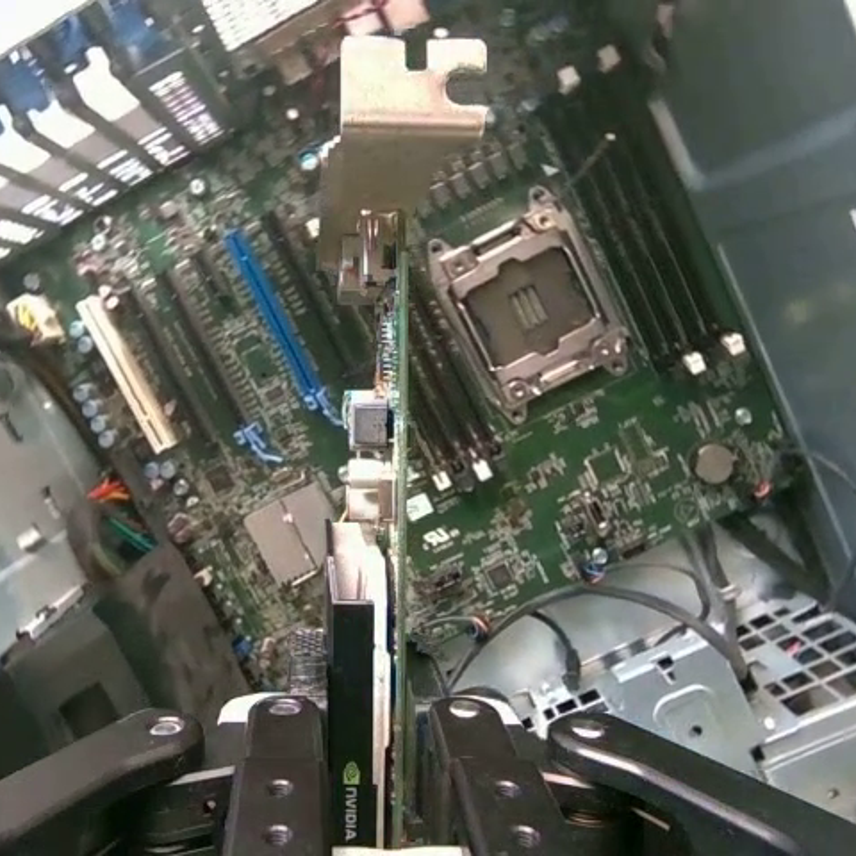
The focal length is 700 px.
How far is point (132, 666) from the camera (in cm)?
27.3
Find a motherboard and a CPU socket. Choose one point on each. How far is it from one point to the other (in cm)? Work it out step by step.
Motherboard: at (592, 418), depth ~ 36.0 cm
CPU socket: at (526, 298), depth ~ 35.1 cm
Gap across the image ~ 7.0 cm
Depth gap = 36.0 - 35.1 = 0.9 cm
Total distance = sqrt(gap across the image**2 + depth gap**2) = sqrt(7.0**2 + 0.9**2) = 7.1 cm
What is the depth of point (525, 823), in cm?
7.6
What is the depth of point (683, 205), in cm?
34.2
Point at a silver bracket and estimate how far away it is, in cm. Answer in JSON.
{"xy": [403, 125], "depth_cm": 11.3}
